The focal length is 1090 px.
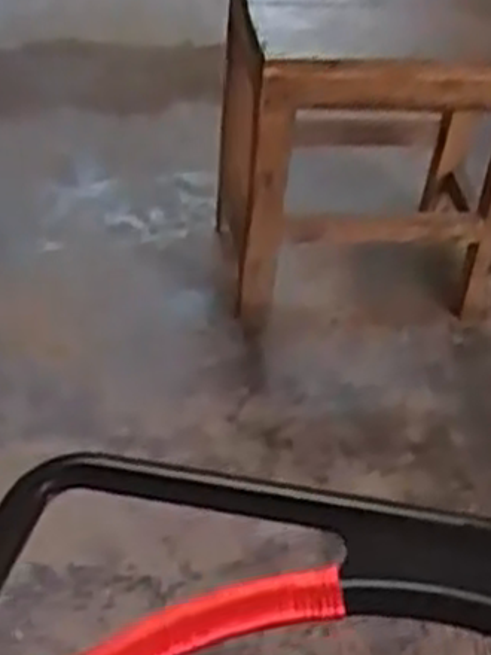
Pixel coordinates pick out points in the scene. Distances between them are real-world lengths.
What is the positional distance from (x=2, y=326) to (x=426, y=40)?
47.2 centimetres

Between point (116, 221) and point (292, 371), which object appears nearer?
point (292, 371)

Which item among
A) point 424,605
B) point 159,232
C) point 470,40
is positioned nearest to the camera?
point 424,605

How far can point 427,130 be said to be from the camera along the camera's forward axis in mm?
1225

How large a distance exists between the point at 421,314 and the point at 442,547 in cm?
86.4

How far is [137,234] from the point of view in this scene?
126.2cm

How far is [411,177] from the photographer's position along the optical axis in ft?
4.172

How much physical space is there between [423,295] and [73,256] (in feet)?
1.273

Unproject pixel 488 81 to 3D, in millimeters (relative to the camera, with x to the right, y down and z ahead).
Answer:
(217, -216, 1005)

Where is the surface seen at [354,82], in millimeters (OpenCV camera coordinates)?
(97, -211, 996)

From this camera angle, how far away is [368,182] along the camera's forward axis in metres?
1.278

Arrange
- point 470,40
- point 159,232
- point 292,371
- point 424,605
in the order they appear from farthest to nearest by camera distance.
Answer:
point 159,232 → point 292,371 → point 470,40 → point 424,605

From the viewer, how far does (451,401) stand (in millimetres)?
1048

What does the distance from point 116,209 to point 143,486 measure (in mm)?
903

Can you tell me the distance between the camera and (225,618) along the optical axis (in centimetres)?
34.3

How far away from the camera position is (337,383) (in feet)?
3.577

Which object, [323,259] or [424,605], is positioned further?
[323,259]

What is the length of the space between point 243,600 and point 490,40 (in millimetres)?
763

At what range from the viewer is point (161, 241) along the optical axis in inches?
48.83

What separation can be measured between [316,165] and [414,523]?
0.925 m

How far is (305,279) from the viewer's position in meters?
1.174

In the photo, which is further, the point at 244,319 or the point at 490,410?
the point at 244,319

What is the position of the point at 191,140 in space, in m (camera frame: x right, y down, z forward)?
(-0.063, -0.216, 1.342)
